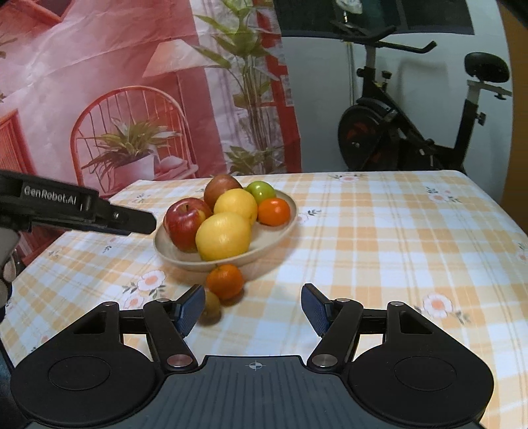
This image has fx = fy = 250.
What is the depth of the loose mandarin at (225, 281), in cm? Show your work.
Physical size ≈ 3.5 cm
Edges: (213, 269), (239, 294)
Apparent size = √((239 − 213)² + (294 − 269)²) = 36 px
Distance from the camera = focal length × physical size / apparent size = 250 × 3.5 / 36 = 24.3 cm
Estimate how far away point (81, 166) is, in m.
0.617
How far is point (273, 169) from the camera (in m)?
1.042
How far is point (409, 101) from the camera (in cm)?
105.4
